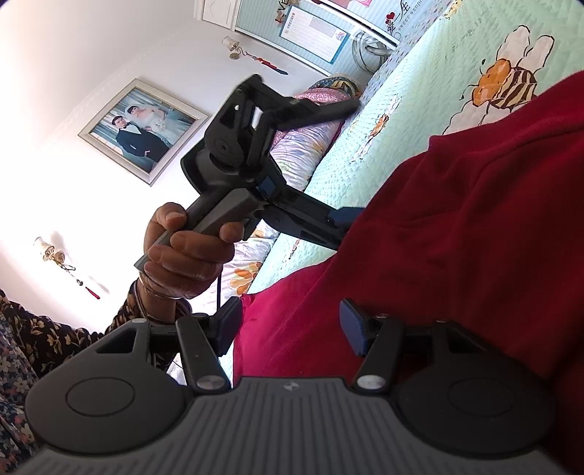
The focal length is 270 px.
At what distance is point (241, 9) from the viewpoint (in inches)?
76.05

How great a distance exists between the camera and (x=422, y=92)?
0.300m

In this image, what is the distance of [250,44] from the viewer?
7.211ft

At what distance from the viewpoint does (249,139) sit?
0.170 m

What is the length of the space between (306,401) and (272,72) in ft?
8.555

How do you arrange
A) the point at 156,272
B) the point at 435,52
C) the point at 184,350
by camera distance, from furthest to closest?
the point at 435,52 > the point at 156,272 > the point at 184,350

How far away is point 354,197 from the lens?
0.359 meters

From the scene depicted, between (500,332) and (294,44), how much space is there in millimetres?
2832

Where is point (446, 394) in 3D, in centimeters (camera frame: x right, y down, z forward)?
(3.4, 3.5, 4.6)

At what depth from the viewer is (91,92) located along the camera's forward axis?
1540 millimetres

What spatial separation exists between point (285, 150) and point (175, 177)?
2.838 feet

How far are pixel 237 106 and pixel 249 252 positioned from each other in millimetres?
958

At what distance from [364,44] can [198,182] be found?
2.409 metres

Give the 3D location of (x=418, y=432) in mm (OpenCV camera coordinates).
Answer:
(25, 38, 40)

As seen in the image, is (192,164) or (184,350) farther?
(192,164)

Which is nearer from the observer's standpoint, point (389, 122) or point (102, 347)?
point (102, 347)

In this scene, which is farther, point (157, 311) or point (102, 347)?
point (157, 311)

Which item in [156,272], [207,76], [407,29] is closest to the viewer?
[156,272]

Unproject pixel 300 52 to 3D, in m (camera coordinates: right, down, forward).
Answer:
(0.063, -1.821, 2.205)

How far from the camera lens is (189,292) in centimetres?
20.9

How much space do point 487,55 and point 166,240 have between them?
32.4 cm

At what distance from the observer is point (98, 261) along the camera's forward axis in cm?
136.6

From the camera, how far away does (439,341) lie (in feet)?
0.224
